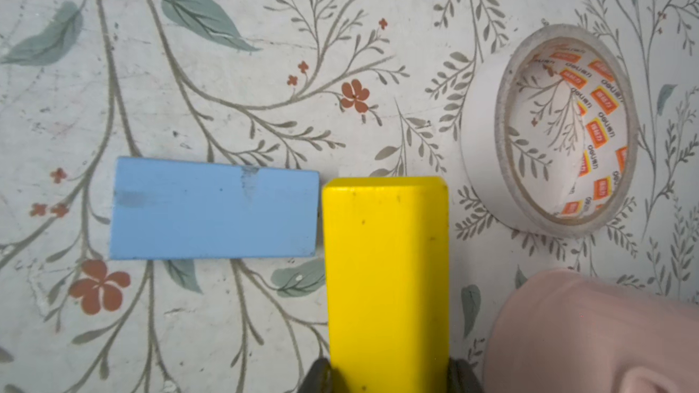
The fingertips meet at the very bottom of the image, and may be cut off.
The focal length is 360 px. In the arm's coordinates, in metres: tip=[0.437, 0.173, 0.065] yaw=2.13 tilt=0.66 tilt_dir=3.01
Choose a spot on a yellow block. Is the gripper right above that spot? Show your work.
Yellow block: pixel (385, 270)
Going straight down, the gripper lands at: (396, 378)
Offset right in the picture ≈ -0.007 m
Offset up in the picture ≈ 0.028 m
Picture right, in the arm's axes = (cos(yaw), sin(yaw)) = (cos(2.13), sin(2.13)) = (-0.531, 0.848)
Picture up, in the arm's axes = (-sin(yaw), cos(yaw)) = (-0.848, -0.531)
Move = offset right × picture right + offset up × picture up = -0.007 × (-0.531, 0.848) + 0.028 × (-0.848, -0.531) = (-0.020, -0.021) m
Target = tip + move = (0.437, 0.173) + (-0.020, -0.021) = (0.417, 0.152) m
Distance to move = √((-0.020)² + (-0.021)²) = 0.029 m
Lined up (within 0.02 m)? 0.029 ≥ 0.02, so no
